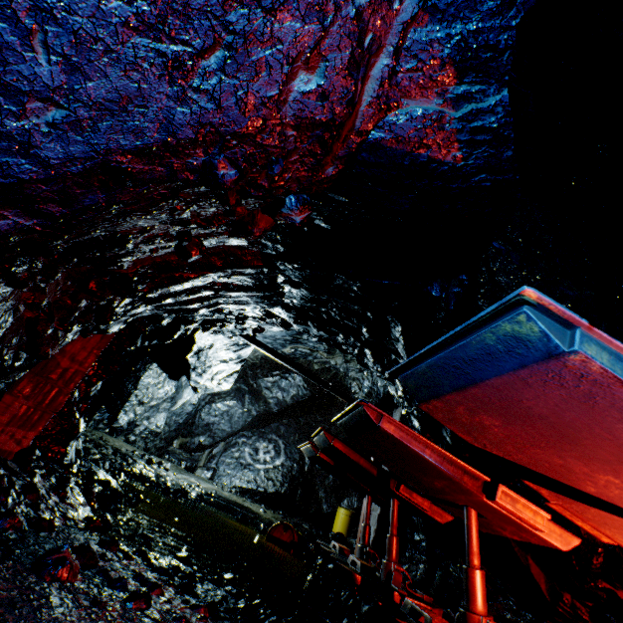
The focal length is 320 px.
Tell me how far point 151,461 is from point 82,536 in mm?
7162

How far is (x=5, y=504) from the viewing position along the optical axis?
2798mm

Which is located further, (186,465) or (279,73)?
(186,465)

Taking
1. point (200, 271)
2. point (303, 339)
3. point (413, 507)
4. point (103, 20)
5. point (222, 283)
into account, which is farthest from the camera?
point (303, 339)

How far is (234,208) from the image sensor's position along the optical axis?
2.16 m

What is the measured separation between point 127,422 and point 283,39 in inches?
506

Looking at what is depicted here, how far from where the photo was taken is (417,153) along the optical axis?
202 cm

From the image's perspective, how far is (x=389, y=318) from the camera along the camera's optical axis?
440cm

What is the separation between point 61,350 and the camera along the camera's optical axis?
13.5 feet

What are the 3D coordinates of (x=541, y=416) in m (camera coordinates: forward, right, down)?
(2.23, 1.60, 0.73)

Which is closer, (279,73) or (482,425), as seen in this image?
(279,73)

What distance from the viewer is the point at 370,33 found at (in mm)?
1580

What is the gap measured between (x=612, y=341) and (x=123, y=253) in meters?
3.42

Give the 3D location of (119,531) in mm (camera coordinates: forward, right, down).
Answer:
(3888, -2347, 2698)

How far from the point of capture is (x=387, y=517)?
10718mm

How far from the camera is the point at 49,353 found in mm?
3164

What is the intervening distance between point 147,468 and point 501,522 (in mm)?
8686

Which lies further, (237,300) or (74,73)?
(237,300)

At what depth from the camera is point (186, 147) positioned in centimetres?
160

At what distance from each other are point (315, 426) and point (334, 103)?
1622cm

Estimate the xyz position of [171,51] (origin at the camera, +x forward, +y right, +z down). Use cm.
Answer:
(134, -59, -110)

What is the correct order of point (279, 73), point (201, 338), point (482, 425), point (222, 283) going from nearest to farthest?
point (279, 73)
point (482, 425)
point (222, 283)
point (201, 338)

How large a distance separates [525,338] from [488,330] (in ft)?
0.73
